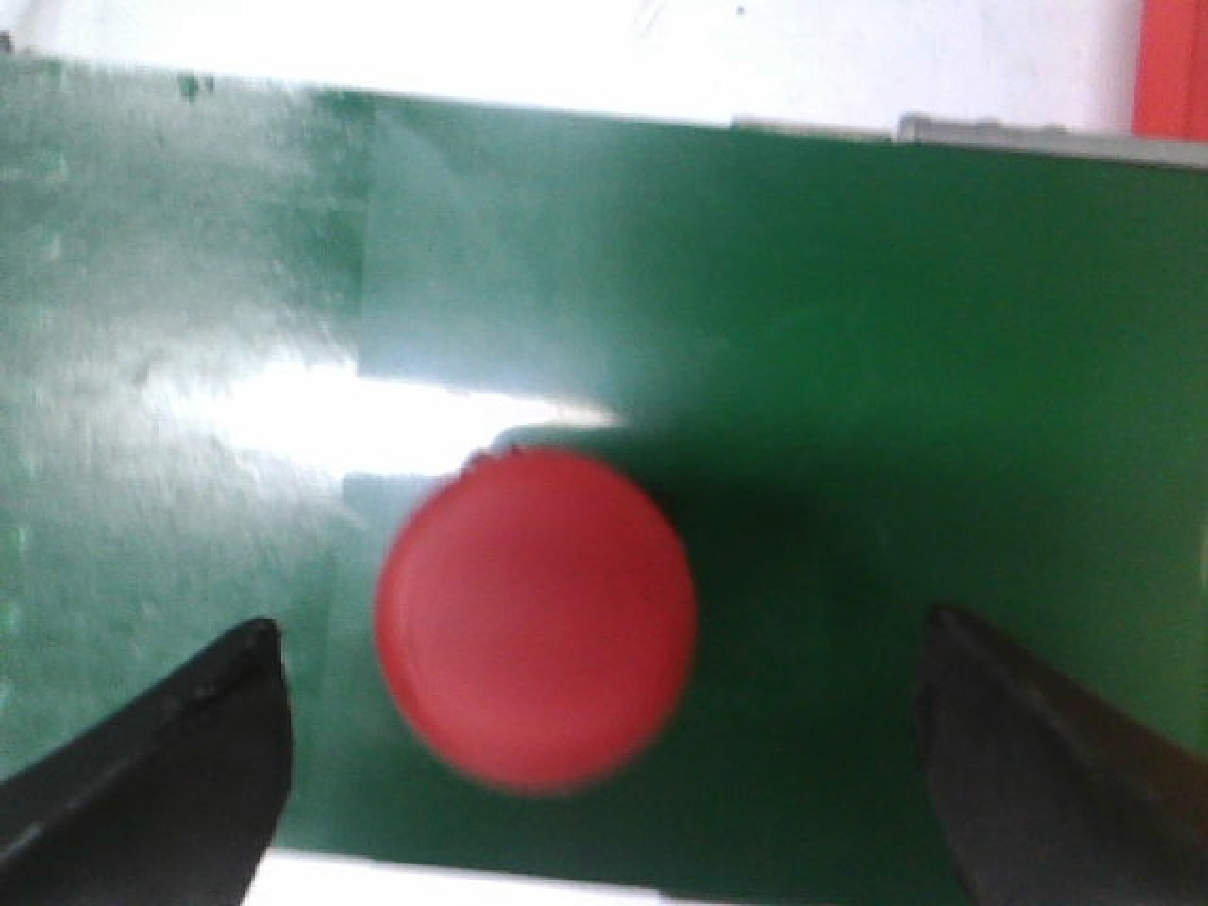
The real width of the red button at (538, 603) is roughly 0.05 meters.
The scene depth at the red button at (538, 603) is 0.13 meters.
